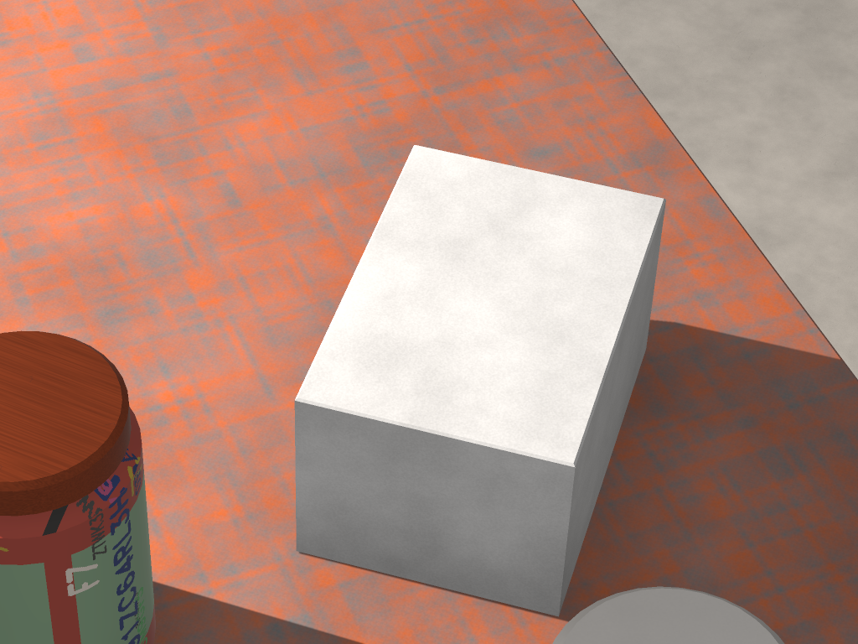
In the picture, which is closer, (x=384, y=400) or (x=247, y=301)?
(x=384, y=400)

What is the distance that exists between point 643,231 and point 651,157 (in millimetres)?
156

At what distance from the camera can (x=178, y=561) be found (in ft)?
2.75

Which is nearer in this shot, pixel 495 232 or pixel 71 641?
pixel 71 641

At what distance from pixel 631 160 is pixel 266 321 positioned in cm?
17.9

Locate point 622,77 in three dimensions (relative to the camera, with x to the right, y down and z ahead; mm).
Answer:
(84, -106, 1039)

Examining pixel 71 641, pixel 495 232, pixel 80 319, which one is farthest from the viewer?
pixel 80 319

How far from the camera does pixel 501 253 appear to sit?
84.0 centimetres

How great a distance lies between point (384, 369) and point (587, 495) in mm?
88

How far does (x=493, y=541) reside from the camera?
807 mm

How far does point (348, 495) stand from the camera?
81.2cm

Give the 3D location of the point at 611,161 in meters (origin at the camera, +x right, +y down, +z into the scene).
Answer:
(0.076, -0.067, 0.999)

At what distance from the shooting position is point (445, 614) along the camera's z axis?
82.4 centimetres

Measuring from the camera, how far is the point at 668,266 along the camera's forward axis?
0.95 metres

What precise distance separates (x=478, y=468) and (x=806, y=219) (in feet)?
4.06

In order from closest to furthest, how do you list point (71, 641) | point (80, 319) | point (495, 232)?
point (71, 641) → point (495, 232) → point (80, 319)

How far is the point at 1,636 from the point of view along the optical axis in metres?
0.75

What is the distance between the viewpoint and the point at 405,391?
0.79 meters

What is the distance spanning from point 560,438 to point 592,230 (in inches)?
4.05

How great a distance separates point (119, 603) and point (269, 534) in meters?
0.10

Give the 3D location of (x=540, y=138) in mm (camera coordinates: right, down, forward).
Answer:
(47, -77, 1008)

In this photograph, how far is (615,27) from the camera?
7.076ft

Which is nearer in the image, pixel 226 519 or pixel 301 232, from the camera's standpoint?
pixel 226 519
